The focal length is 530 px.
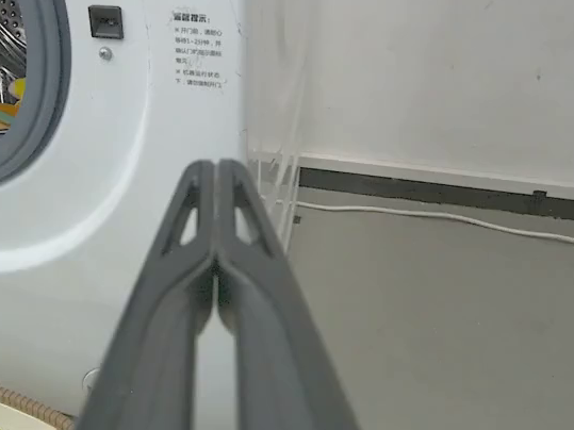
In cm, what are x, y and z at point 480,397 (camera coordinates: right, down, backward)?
(22.3, 21.2, -68.5)

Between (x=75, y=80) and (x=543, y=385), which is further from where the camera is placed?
(x=543, y=385)

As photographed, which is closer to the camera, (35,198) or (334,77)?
(35,198)

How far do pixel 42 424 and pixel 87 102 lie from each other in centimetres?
29.3

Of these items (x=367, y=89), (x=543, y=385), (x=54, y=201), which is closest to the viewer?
(x=54, y=201)

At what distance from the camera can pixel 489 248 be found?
0.88 meters

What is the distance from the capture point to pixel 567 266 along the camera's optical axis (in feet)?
2.82

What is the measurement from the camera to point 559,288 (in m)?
0.82

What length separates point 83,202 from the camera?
0.41m

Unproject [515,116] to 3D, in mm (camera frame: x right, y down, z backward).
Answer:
(346, -154, -846)

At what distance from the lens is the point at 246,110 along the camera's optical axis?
32.0 cm

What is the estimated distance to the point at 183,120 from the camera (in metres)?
0.33

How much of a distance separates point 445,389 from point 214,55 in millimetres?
543

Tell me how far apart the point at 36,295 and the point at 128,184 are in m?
0.18

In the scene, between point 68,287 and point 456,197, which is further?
point 456,197

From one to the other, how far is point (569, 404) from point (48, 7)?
700 millimetres

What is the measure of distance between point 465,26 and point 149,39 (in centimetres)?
61.0

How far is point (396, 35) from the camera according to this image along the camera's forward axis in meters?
0.80

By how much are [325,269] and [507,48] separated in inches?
16.55

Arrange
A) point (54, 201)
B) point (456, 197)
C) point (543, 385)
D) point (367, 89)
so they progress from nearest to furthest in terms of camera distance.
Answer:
point (54, 201), point (543, 385), point (367, 89), point (456, 197)

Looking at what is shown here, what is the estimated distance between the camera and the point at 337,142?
0.92 m

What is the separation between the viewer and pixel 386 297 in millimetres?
798

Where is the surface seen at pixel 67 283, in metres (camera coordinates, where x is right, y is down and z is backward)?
(-0.191, 0.061, -0.443)
